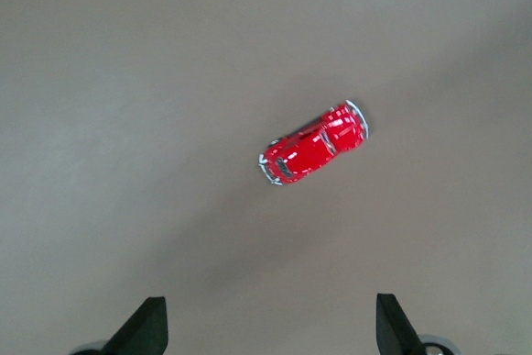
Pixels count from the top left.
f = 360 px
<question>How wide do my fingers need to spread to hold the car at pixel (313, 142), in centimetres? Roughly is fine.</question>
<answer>That'd be about 4 centimetres.</answer>
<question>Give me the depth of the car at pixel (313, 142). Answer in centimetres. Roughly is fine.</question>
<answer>34 centimetres.</answer>
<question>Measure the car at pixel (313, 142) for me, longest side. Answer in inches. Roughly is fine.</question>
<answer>That's around 5 inches.</answer>
